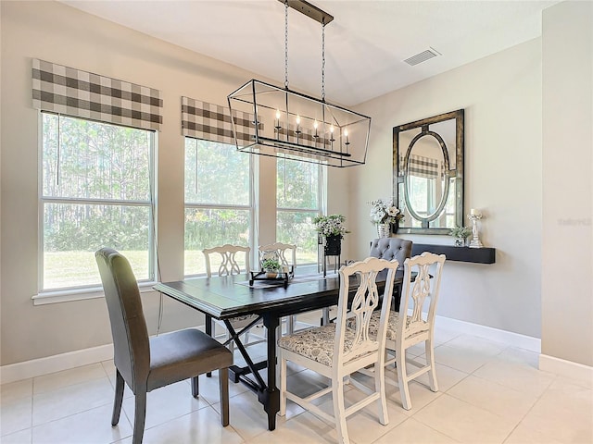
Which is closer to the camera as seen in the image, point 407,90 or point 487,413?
point 487,413

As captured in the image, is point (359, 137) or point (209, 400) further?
point (359, 137)

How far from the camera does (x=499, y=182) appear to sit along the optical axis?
3539mm

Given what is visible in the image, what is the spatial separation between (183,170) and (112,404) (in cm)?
221

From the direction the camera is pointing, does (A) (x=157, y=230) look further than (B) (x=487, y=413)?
Yes

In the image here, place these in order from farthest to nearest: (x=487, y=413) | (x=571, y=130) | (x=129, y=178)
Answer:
(x=129, y=178), (x=571, y=130), (x=487, y=413)

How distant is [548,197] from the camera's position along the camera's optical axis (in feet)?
9.19

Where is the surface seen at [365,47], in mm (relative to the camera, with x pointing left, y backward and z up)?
(-728, -3416, 1843)

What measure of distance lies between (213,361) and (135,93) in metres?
2.62

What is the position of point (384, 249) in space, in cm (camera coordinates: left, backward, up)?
(-91, -335, -28)

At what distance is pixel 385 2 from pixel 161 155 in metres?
2.50

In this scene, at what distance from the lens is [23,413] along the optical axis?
2.16 metres

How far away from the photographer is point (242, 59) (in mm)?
3693

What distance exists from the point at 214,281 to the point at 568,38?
3592mm

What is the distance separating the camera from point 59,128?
111 inches

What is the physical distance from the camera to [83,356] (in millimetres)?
2879

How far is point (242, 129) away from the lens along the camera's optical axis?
389cm

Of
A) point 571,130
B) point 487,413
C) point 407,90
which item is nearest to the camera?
point 487,413

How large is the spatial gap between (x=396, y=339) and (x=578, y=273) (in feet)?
5.58

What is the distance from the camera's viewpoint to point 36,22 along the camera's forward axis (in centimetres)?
267

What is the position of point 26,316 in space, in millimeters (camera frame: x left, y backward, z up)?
(2209, -2648, -777)

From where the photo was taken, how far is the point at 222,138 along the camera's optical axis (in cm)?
372

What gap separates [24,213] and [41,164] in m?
0.43
